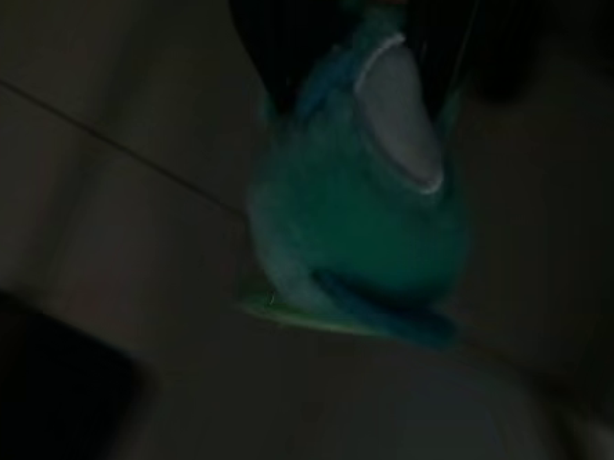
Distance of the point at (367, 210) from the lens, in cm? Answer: around 6.8 centimeters
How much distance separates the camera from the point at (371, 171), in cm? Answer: around 6.6 centimeters
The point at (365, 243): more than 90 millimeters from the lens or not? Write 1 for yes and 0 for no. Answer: 0
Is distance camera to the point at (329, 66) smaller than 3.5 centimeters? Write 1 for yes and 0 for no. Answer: 0
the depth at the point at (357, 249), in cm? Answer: around 7.0 centimeters
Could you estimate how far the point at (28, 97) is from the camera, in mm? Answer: around 723 millimeters
